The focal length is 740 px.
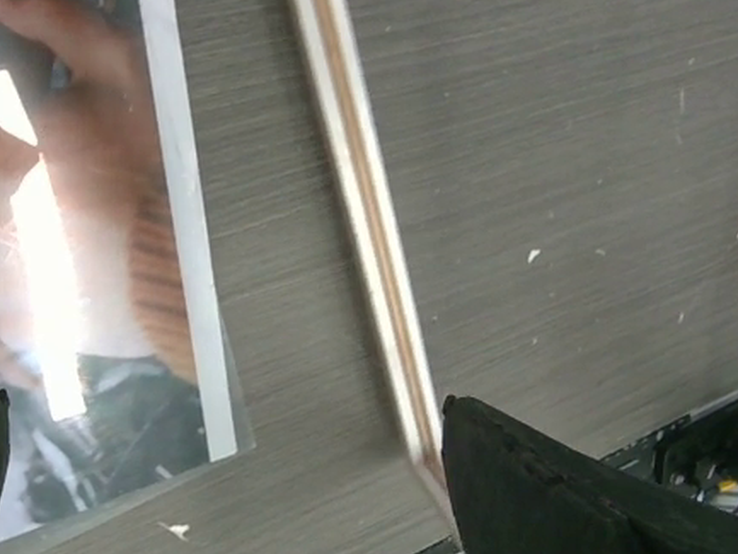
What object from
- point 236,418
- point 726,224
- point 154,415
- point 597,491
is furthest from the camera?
point 726,224

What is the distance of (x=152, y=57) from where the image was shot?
1.035ft

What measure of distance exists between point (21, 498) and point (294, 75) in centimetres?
24.5

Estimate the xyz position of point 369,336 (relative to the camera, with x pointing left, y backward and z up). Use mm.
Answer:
(2, -438, -35)

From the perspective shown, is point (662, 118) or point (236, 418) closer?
point (236, 418)

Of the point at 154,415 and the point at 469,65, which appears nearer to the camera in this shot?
the point at 154,415

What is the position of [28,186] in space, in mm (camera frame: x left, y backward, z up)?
(145, -297, 39)

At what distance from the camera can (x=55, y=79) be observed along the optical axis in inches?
11.53

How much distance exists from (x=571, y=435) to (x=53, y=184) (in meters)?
0.43

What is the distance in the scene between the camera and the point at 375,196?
1.330 feet

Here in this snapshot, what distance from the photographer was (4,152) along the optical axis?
0.29 metres

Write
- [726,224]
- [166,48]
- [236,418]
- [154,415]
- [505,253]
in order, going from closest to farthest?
[166,48], [154,415], [236,418], [505,253], [726,224]

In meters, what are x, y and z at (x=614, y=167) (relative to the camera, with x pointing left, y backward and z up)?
(-0.157, -0.524, 0.071)

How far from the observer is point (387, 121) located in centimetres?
40.5

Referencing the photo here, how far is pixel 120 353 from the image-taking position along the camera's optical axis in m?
0.34

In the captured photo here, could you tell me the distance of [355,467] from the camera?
1.510 feet

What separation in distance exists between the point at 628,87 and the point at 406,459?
27.7 cm

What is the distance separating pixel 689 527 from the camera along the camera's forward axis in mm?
82

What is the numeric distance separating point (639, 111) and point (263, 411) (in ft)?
1.04

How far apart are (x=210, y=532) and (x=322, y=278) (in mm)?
159

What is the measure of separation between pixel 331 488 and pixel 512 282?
0.17 meters

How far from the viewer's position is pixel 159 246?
339 millimetres

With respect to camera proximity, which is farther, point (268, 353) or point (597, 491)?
point (268, 353)
